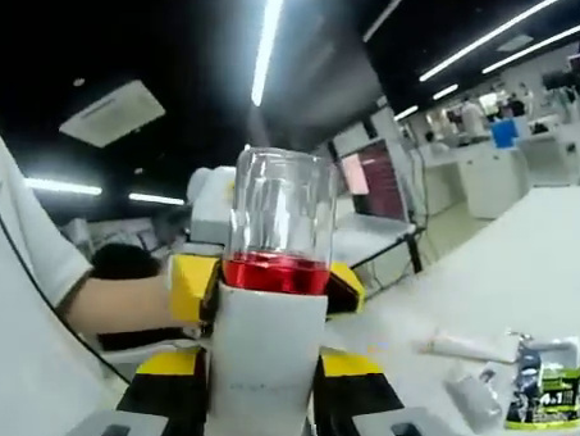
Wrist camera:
[INFO] farther target (the point at column 467, row 95, the point at column 182, row 51): The point at column 467, row 95
[INFO] the point at column 455, row 343 or the point at column 174, row 12 in front: The point at column 455, row 343
[INFO] the point at column 455, row 212 distance from lens: 10.2 ft
[INFO] farther object (the point at column 113, row 117 | the point at column 439, row 218): The point at column 439, row 218
[INFO] 3D dist the point at column 455, row 212 to the point at column 182, row 51: 11.8 ft
[INFO] real distance the point at column 174, row 12 to the point at column 113, row 117: 4.5 ft
